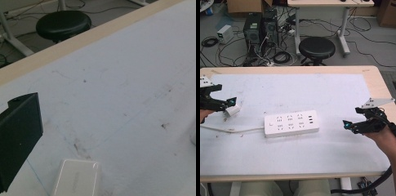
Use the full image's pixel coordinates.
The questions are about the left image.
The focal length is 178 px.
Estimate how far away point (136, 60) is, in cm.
36.2
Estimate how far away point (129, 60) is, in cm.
36.2
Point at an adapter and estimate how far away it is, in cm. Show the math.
Position in the image: (78, 178)
Edges: (56, 177), (99, 177)
Size in pixels = 99 − 56 = 43 px
Real size ≈ 4.4 cm
Depth = focal length × real size ÷ size in pixels = 178 × 4.4 ÷ 43 = 18.2 cm
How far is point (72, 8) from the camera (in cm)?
211.6
